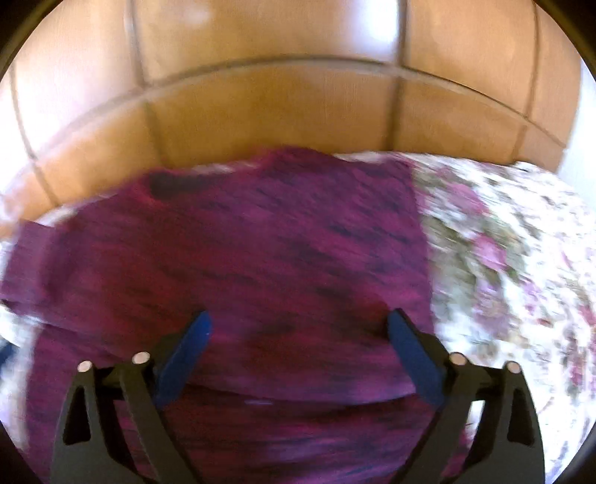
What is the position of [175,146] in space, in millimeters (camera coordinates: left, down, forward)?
(191, -160, 291)

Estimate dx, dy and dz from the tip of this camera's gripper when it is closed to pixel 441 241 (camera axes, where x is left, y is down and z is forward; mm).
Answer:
(-130, -45, 53)

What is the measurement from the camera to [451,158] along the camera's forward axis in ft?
0.977

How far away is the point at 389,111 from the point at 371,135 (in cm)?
5.4

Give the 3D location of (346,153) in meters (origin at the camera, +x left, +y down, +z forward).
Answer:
(-0.078, -0.159, 0.348)

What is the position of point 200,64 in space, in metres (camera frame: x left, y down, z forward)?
(0.130, -0.244, 0.208)

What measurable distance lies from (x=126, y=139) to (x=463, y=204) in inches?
19.47

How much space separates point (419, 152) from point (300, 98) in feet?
0.787

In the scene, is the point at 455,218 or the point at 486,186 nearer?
the point at 455,218

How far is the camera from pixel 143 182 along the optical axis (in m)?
0.201

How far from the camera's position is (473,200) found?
0.221 metres

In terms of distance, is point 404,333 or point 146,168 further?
point 146,168

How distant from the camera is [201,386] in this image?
0.322 feet

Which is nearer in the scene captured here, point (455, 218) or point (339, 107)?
point (455, 218)

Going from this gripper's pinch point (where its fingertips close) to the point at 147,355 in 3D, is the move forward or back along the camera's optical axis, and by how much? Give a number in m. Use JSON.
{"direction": "back", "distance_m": 0.063}

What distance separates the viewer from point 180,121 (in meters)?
0.265

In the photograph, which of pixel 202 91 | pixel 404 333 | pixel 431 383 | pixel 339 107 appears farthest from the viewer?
pixel 339 107

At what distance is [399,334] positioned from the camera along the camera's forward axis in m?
0.095

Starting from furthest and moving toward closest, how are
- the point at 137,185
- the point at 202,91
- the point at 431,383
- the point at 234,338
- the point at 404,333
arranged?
the point at 202,91 > the point at 137,185 > the point at 234,338 > the point at 404,333 > the point at 431,383

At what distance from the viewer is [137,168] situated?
1.008 feet

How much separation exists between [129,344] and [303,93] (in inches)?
13.31

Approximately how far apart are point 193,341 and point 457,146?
50.5 centimetres

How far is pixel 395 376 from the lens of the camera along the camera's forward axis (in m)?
0.099

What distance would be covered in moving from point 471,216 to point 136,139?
1.577 ft

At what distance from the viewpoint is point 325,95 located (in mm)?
274

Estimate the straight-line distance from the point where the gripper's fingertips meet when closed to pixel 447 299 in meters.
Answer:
0.113

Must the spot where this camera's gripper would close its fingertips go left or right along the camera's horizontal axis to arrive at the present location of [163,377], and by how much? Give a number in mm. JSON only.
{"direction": "left", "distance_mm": 49}
